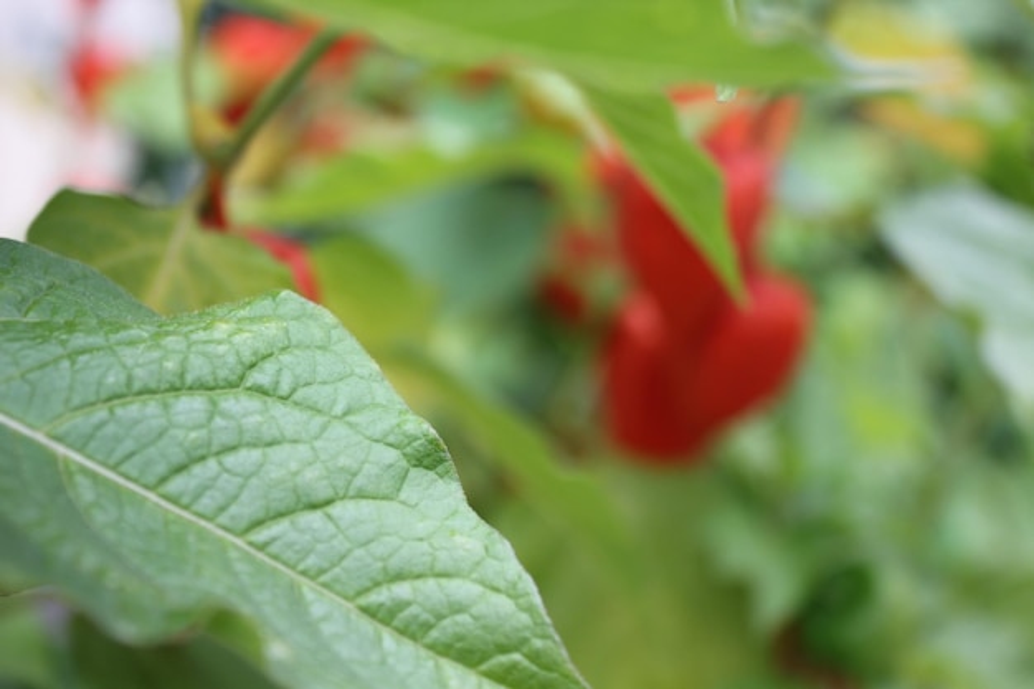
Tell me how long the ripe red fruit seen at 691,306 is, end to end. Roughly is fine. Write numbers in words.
Nine centimetres.

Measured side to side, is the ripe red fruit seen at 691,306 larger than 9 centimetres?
No.

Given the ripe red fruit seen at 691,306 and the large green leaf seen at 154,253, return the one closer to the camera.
The large green leaf.

